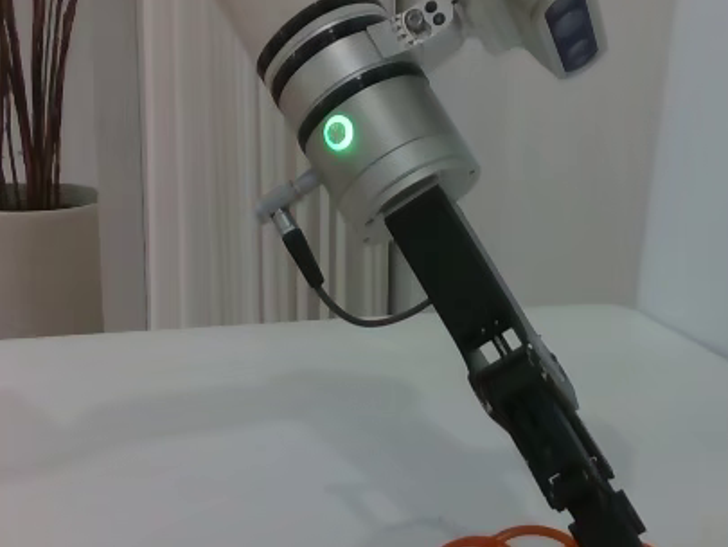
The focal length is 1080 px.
pixel (x=182, y=468) depth (from camera): 53 centimetres.
pixel (x=326, y=358) depth (from camera): 70 centimetres.
pixel (x=40, y=474) depth (from camera): 52 centimetres.
